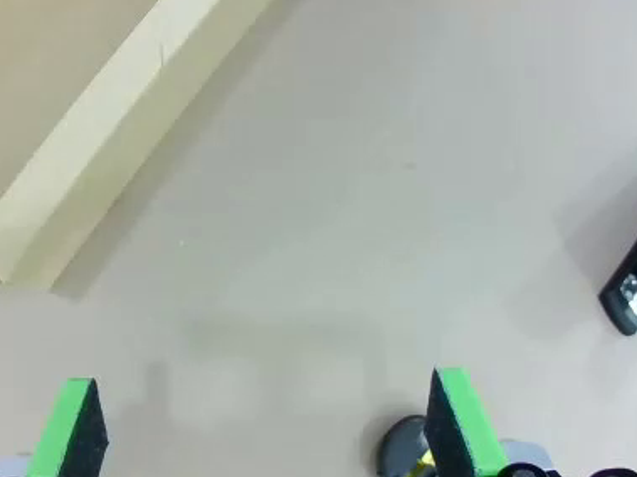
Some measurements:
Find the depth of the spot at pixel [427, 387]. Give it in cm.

I'd say 27.8 centimetres.

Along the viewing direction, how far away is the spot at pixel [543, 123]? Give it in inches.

12.2 inches.

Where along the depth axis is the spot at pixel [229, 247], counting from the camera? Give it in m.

Somewhere near 0.262 metres.

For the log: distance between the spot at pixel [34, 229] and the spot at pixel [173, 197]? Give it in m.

approx 0.100 metres

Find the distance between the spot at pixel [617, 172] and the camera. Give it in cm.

Depth: 32.1 centimetres.

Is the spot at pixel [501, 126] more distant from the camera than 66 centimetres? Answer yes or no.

no

